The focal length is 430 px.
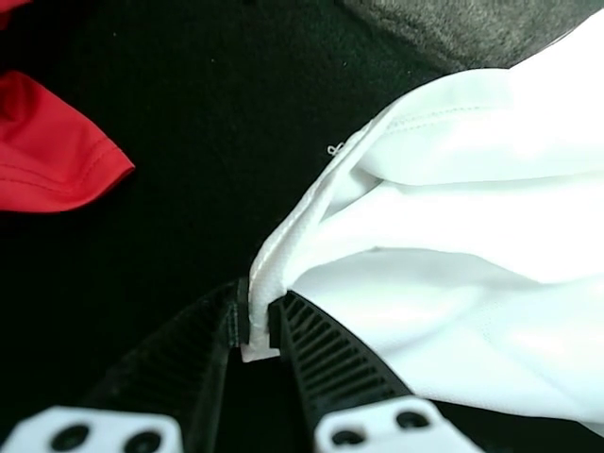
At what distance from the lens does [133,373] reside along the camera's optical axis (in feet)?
0.286

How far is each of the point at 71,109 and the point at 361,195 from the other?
14.3 cm

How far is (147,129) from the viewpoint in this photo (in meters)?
0.200

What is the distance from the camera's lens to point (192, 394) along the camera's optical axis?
8.6 cm

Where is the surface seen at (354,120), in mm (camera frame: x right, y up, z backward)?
(23, 47, -183)

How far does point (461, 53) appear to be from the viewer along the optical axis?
0.175m

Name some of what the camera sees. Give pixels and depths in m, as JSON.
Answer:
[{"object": "white shirt", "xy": [453, 237], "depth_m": 0.164}, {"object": "red cloth", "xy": [47, 152], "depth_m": 0.198}]

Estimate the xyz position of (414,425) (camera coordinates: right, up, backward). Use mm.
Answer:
(21, -35, -77)

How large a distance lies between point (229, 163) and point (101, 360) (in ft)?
0.372

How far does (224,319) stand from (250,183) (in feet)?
0.298

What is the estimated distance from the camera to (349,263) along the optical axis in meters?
0.164

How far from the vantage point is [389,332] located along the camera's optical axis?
165 millimetres

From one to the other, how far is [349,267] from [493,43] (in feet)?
0.355

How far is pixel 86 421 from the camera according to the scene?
0.236 ft

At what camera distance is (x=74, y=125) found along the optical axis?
199mm
